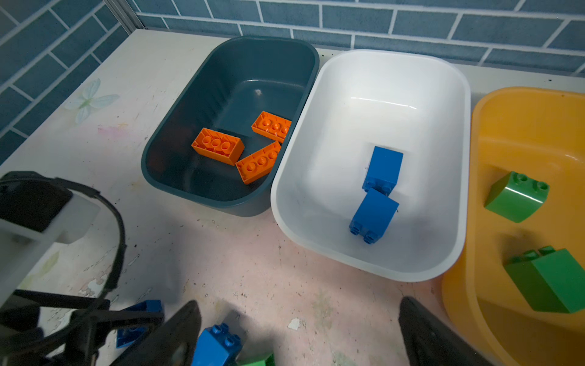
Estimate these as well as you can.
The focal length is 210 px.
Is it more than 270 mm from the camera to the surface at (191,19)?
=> Yes.
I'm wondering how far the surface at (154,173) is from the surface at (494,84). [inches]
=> It comes to 18.6 in.
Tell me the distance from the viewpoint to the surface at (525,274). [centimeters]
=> Somewhere near 18.2 cm.
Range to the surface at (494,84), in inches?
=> Close to 11.8 in.
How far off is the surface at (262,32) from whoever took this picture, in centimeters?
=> Maybe 44.3 cm.
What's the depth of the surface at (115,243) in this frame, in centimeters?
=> The surface at (115,243) sits about 27.0 cm away.
